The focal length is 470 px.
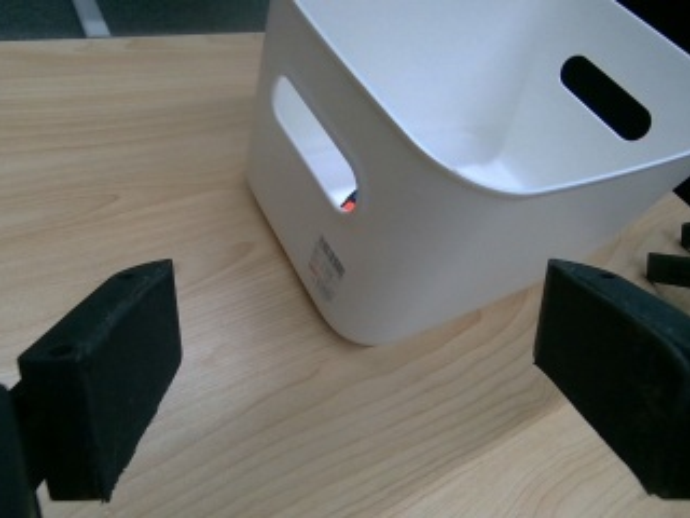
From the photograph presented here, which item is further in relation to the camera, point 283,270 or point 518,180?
point 518,180

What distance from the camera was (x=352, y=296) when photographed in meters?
0.241

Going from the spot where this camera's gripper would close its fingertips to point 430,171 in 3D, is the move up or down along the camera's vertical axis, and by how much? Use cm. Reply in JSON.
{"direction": "up", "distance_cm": 3.9}

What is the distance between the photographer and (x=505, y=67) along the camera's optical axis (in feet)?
1.292

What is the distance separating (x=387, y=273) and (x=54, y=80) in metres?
0.298

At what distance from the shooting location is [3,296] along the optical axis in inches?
9.19

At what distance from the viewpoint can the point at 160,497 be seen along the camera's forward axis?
207mm

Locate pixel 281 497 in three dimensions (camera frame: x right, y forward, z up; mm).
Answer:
(-31, 223, -115)

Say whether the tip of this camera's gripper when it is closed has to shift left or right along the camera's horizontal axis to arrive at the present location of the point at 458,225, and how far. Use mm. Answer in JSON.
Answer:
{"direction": "right", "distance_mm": 41}

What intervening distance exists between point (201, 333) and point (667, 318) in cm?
22.8

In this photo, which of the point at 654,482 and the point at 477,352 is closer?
the point at 654,482

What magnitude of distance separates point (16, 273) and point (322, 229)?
0.169 meters

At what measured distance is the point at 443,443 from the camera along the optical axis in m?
0.267

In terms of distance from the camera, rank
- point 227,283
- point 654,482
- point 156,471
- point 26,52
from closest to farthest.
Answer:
point 654,482
point 156,471
point 227,283
point 26,52

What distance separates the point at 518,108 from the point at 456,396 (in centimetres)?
25.7

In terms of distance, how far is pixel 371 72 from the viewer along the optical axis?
0.336 metres

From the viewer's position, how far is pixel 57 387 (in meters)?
0.061

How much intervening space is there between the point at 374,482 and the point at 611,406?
0.188 meters

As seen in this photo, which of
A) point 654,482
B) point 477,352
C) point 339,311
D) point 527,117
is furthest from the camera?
point 527,117

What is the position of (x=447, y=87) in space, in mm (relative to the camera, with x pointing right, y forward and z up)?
(84, 393, 142)

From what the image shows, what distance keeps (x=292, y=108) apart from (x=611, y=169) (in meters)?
0.241

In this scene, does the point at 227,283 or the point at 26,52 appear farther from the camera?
the point at 26,52

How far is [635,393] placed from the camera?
0.245ft

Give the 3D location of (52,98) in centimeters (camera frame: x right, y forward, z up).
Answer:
(-21.2, 32.4, 11.7)

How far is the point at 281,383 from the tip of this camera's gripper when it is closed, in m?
0.159

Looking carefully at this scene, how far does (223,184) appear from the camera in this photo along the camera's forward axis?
1.072 ft

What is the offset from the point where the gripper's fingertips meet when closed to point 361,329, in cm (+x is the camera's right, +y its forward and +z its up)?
(0.7, 14.6, -3.1)
